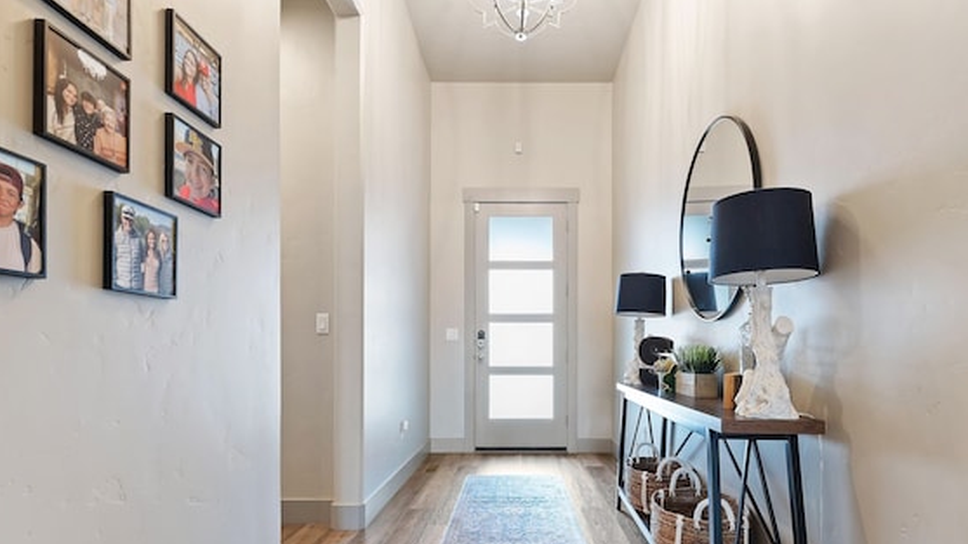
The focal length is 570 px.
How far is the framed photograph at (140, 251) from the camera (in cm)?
127.2
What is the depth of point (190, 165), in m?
1.474
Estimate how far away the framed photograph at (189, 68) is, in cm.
146.4
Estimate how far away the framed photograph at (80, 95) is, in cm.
108.6
